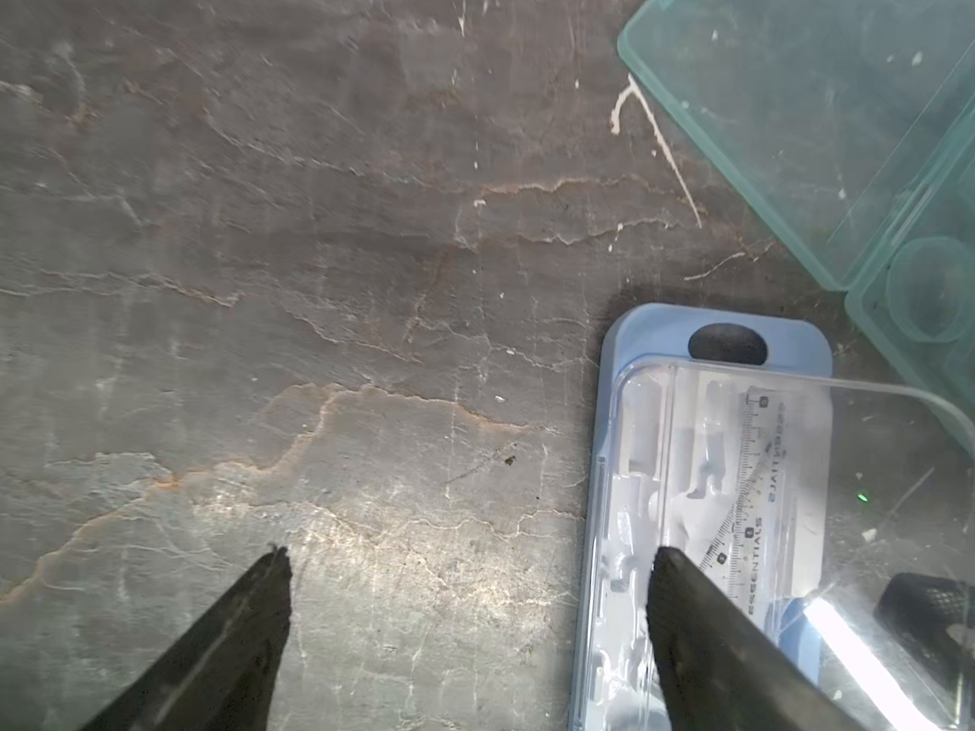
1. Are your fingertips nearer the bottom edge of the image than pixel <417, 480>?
Yes.
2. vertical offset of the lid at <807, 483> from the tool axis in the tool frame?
Go 5.9 centimetres down.
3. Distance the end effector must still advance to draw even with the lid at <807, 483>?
It's 8.6 centimetres.
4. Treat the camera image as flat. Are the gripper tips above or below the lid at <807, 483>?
In the camera image, the gripper tips are below the lid at <807, 483>.
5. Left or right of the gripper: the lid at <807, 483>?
Going by the photo, right.
